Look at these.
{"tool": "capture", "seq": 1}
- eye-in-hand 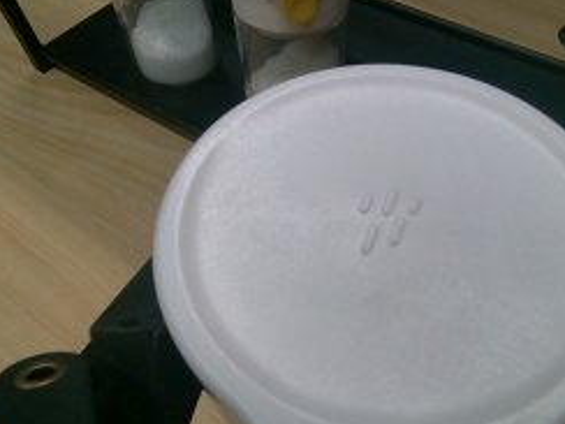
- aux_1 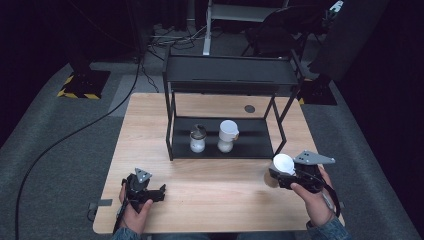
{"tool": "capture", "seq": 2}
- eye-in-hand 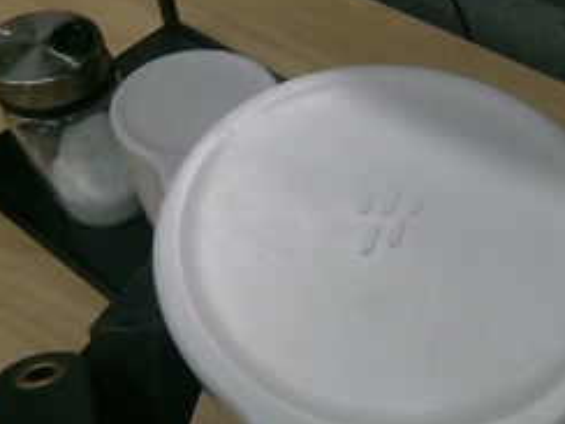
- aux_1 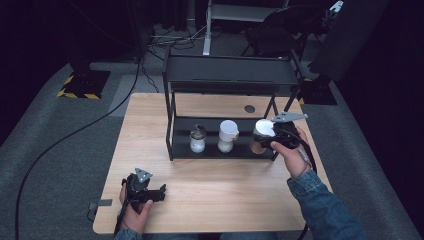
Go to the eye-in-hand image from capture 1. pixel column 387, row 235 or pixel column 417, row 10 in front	Pixel column 387, row 235
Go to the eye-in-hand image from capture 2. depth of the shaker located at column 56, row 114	23.7 centimetres
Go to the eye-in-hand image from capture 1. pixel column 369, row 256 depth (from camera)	6.6 centimetres
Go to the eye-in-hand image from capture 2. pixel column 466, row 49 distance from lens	42.4 centimetres
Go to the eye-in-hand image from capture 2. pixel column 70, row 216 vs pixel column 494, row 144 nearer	Pixel column 494, row 144
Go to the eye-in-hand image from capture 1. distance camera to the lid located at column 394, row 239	6.7 centimetres
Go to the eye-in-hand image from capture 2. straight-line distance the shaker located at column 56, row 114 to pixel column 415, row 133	20.5 centimetres
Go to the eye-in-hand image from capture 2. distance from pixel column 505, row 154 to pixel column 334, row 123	2.6 centimetres
